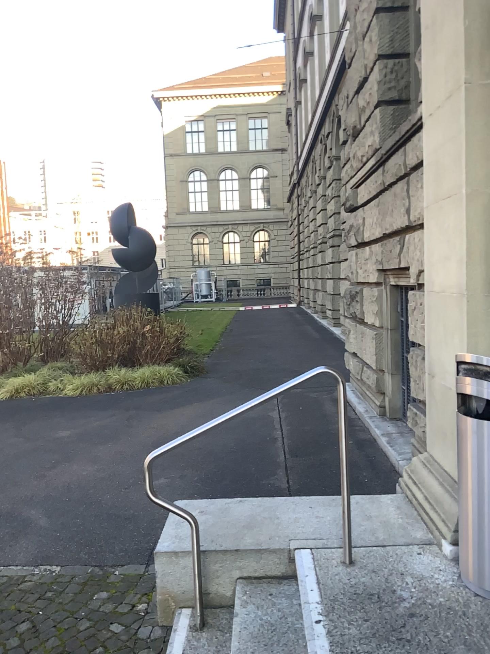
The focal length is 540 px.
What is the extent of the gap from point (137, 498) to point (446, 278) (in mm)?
3055

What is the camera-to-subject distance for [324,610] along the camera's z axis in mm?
2299

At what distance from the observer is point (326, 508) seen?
3.16 metres

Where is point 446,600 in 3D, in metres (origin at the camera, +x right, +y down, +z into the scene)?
(0.85, 1.18, 2.27)

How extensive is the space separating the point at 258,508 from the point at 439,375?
4.27 ft

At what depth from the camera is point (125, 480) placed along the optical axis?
4.89 metres

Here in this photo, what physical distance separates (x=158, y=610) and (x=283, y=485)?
6.18ft

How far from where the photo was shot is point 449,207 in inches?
111

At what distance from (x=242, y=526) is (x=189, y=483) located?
1.98 meters

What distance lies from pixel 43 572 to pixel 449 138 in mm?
3486

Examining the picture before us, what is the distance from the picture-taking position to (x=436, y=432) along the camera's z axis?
304 centimetres

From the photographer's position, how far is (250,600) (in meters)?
2.59

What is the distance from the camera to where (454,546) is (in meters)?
2.66

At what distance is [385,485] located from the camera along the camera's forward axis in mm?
4531

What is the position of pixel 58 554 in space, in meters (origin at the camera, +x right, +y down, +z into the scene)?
(-1.25, 1.58, 3.64)

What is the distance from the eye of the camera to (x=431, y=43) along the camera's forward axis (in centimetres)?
314

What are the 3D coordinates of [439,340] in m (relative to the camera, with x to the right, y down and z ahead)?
(1.08, 0.11, 3.01)
